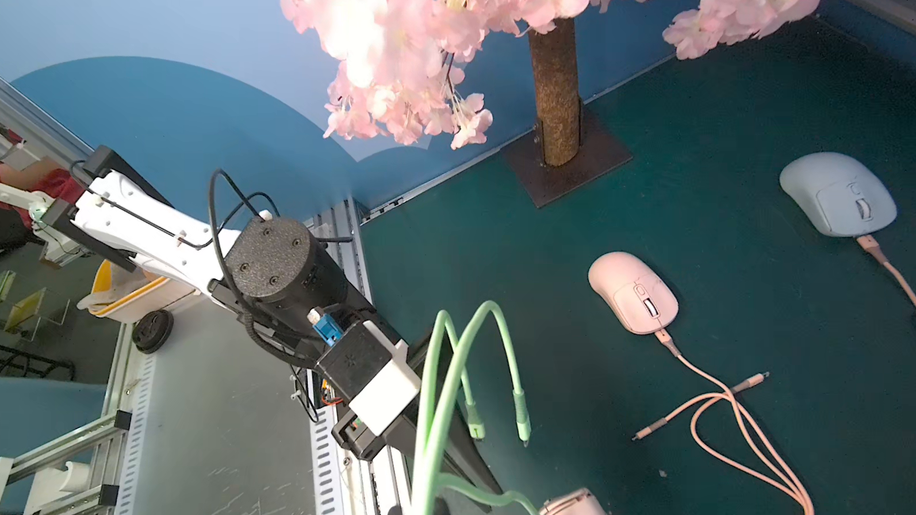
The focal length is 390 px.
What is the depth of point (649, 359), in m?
0.436
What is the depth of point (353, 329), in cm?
21.4
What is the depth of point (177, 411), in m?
0.687
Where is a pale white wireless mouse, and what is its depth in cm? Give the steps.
Pixel: (641, 300)
Edge pixels: (603, 255), (662, 327)
Apparent size = √((662 − 603)² + (327 − 255)²) = 93 px
Real size ≈ 10.3 cm
Depth = focal length × real size ÷ apparent size = 390 × 10.3 ÷ 93 = 43.2 cm
